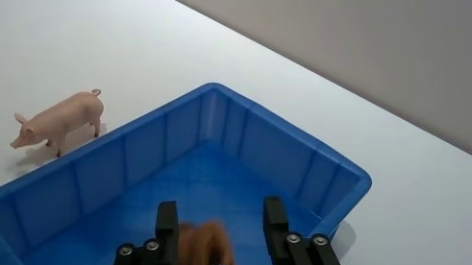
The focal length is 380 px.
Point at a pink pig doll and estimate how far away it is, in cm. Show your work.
Position in the image: (58, 119)
Endpoints: (10, 145), (102, 112)
Size in the image = √((102 - 10)² + (145 - 112)²) = 98 px
True size ≈ 8.9 cm
Distance from the camera = focal length · true size / size in the image = 380 · 8.9 / 98 = 34.5 cm
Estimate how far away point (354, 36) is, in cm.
50.1
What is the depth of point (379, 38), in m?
0.480
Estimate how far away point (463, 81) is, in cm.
42.7
